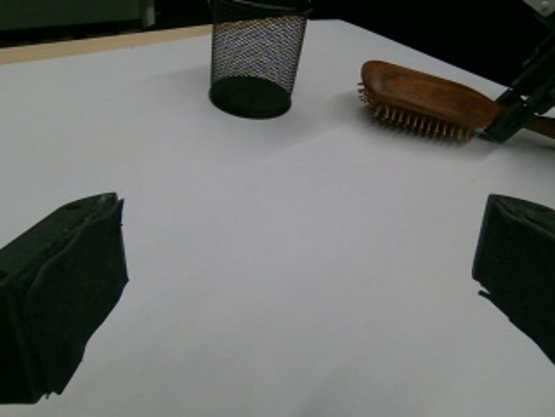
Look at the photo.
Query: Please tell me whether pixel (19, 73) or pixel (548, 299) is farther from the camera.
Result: Pixel (19, 73)
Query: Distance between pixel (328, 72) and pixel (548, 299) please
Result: About 0.442 metres
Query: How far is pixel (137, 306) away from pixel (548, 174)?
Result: About 0.384 metres
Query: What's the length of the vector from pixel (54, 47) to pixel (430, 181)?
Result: About 0.455 metres
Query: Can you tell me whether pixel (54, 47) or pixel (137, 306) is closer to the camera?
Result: Pixel (137, 306)
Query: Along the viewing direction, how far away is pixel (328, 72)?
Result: About 0.473 metres
